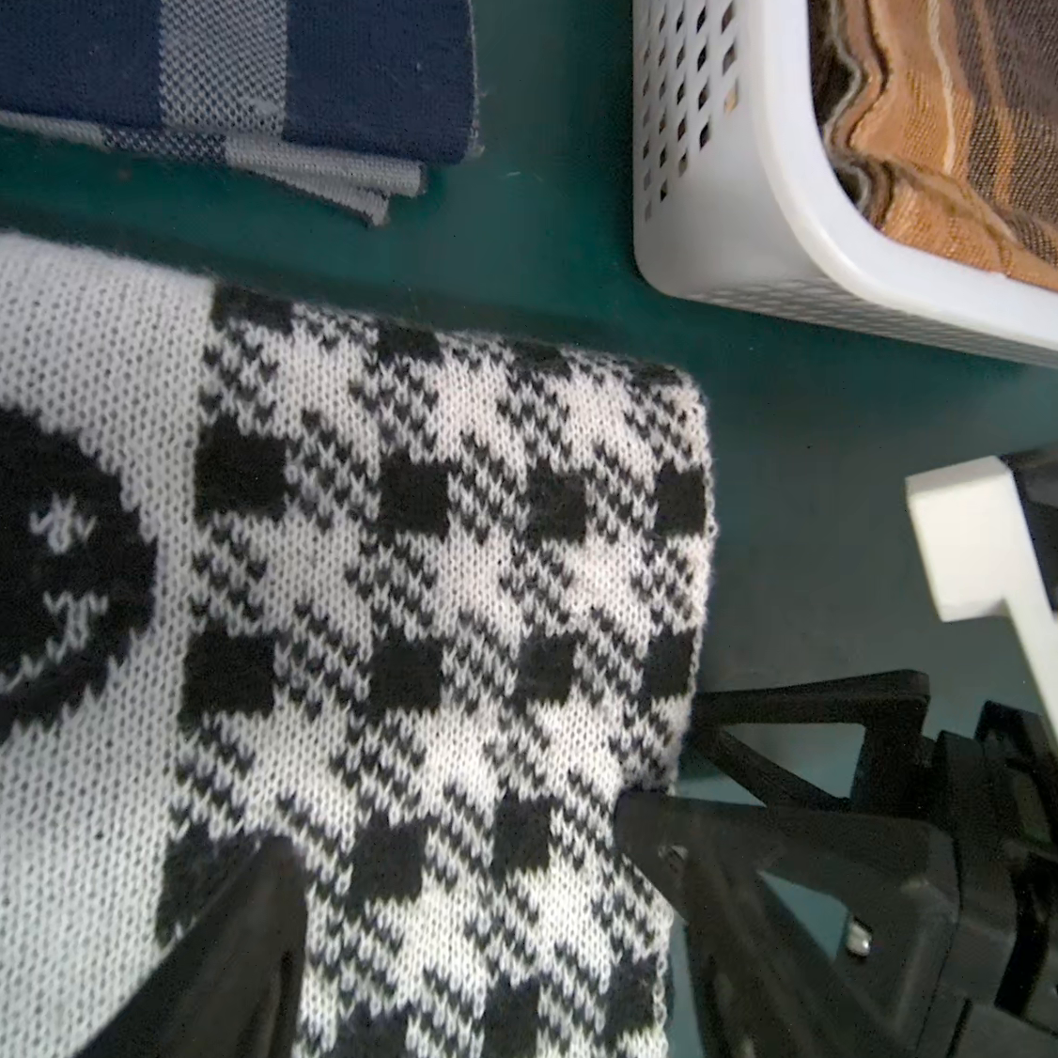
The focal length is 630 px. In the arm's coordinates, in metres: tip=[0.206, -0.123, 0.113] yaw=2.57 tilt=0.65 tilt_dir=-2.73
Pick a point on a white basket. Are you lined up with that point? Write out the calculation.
White basket: pixel (749, 229)
Where the gripper would land if lowered straight down: (400, 765)
Error right in the picture ~ 0.079 m
Error up in the picture ~ 0.125 m
Picture right, in the arm's axes = (cos(yaw), sin(yaw)) = (cos(2.57), sin(2.57)) = (-0.841, 0.541)
Picture up, in the arm's axes = (-sin(yaw), cos(yaw)) = (-0.541, -0.841)
Move = error right * picture right + error up * picture up = 0.079 * (-0.841, 0.541) + 0.125 * (-0.541, -0.841) = (-0.134, -0.062) m
Target = tip + move = (0.206, -0.123) + (-0.134, -0.062) = (0.072, -0.185) m
Distance to move = sqrt((-0.134)**2 + (-0.062)**2) = 0.148 m
Lined up (within 0.02 m)? 0.148 >= 0.02, so no
